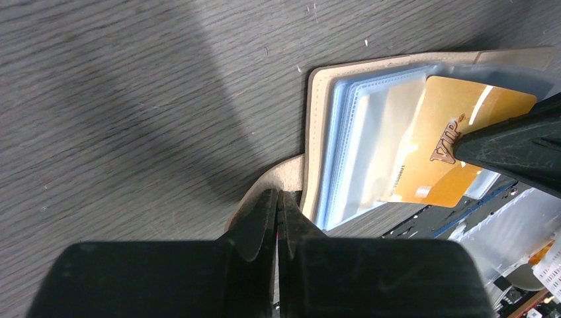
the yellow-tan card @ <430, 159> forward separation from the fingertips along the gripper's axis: 29 mm
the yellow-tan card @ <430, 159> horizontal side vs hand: Right
